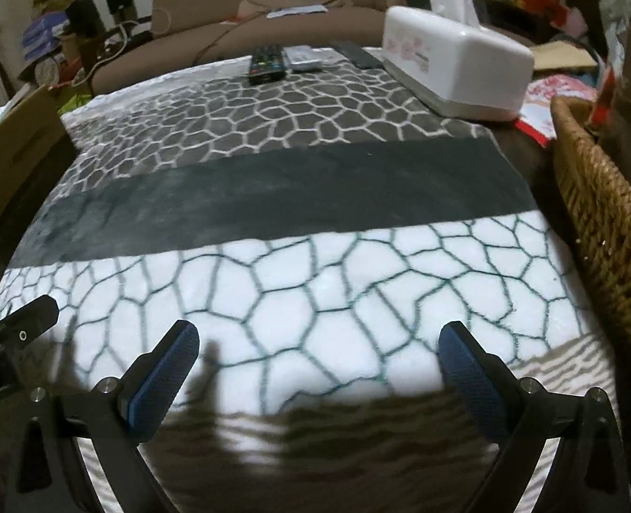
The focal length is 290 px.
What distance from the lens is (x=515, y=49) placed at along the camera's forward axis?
167 mm

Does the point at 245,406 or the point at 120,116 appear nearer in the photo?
the point at 245,406

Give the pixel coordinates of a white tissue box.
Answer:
[455,62]

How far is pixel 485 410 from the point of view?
0.221ft

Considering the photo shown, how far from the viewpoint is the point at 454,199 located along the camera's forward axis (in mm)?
170

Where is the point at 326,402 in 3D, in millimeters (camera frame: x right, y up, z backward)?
(5, -59, -107)

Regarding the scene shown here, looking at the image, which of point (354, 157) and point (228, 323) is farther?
point (354, 157)

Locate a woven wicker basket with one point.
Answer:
(619, 259)

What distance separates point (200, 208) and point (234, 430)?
0.455 ft

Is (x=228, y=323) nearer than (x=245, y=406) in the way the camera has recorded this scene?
No

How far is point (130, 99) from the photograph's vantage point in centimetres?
37.6

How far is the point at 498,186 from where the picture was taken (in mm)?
176

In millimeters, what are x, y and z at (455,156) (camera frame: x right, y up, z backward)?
(110, 77, -199)

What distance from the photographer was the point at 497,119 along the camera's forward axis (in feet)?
0.752

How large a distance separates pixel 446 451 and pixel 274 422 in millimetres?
71

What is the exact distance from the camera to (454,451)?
0.287ft

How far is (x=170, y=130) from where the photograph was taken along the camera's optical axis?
26.4 centimetres

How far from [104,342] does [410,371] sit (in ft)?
0.519

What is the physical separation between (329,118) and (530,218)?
7.41 inches
